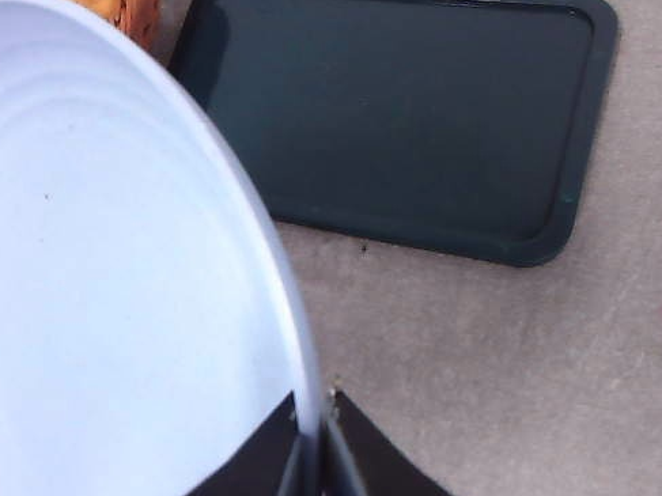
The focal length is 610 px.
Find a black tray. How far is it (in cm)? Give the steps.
Location: (417, 114)
Opposite edges: (172, 59), (592, 137)
Apparent size = √((592 - 172)² + (137 - 59)²) = 427 px
Actual size ≈ 26.6 cm
Distance from the camera = focal length × actual size / apparent size = 610 × 26.6 / 427 = 38.0 cm
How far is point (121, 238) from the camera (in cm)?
16.7
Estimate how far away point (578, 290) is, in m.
0.317
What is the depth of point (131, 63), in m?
0.128
